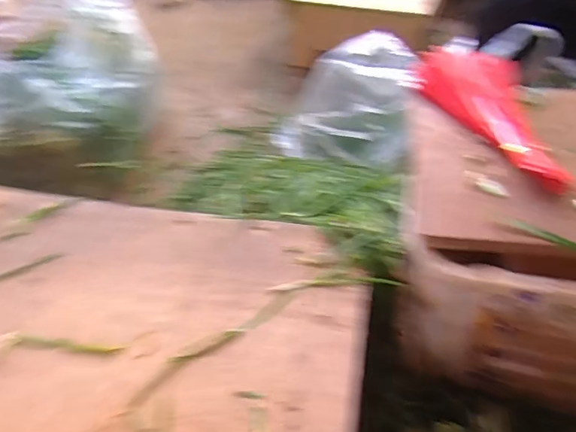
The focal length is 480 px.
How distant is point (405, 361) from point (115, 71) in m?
0.986

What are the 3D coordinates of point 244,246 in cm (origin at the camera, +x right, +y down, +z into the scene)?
(-6.7, 4.6, 72.1)

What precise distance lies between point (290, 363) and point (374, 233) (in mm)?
230

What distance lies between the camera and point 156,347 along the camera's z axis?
0.600m

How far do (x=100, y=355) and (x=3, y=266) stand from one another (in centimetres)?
23.2

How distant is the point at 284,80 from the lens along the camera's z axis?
172.4cm

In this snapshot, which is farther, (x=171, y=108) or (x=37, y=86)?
(x=171, y=108)

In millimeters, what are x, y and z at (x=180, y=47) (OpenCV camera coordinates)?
(-447, -700, 1970)

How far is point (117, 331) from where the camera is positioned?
2.040ft

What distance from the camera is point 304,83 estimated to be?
129.6 cm

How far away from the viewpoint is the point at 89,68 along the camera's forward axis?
45.49 inches

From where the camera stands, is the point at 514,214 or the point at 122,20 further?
the point at 122,20

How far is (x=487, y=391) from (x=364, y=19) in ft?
4.188

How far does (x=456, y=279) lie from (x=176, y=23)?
189.4 centimetres

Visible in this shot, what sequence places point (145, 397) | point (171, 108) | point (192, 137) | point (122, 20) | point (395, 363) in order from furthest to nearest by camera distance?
point (171, 108)
point (192, 137)
point (122, 20)
point (395, 363)
point (145, 397)

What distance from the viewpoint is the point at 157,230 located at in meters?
0.747

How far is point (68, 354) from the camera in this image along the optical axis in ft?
1.954

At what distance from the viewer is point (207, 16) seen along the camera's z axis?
2.090 m

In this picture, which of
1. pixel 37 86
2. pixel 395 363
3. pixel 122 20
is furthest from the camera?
pixel 122 20

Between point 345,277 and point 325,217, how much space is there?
0.489ft

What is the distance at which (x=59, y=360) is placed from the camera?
1.936 ft

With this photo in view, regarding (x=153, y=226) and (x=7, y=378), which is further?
(x=153, y=226)

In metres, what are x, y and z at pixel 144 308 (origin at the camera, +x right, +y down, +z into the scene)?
(-0.196, 0.126, 0.649)
